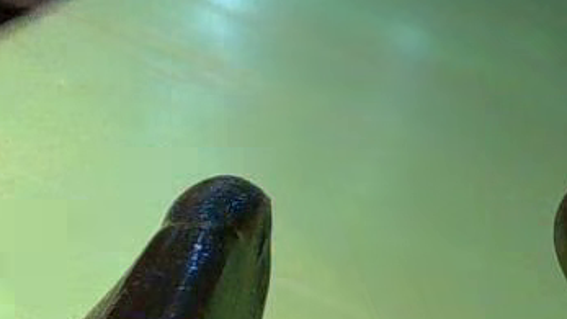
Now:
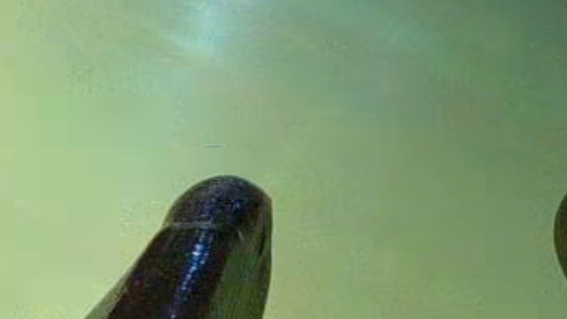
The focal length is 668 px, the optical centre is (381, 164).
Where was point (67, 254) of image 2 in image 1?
hidden
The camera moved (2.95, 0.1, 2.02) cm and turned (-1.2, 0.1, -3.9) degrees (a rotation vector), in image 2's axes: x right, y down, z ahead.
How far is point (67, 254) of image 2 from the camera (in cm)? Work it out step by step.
Same point in image 1: hidden, so can't triangulate
Depth by eye ≈ 23.6 cm
